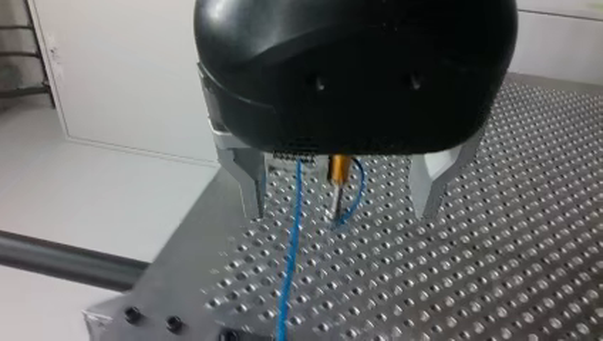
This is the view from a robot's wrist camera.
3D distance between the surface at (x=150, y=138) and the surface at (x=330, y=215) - 1392 mm
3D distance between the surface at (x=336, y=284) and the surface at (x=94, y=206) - 1295 mm
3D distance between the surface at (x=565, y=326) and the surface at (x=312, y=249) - 202 mm
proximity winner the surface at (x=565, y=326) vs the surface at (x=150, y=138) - The surface at (x=565, y=326)
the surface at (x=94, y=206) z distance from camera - 1420 mm
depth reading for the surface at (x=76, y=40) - 1461 mm
